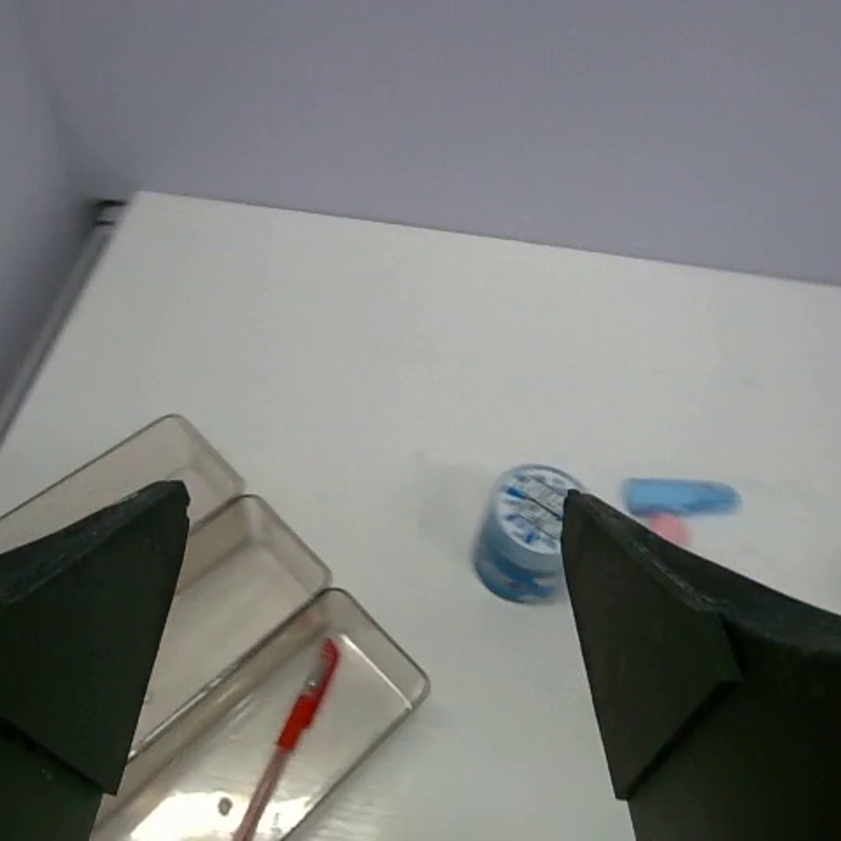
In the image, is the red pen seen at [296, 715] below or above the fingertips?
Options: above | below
below
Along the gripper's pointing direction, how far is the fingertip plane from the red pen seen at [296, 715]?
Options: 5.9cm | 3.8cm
3.8cm
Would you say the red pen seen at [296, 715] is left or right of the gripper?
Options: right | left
left
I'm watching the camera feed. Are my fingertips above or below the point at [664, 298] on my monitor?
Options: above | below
below
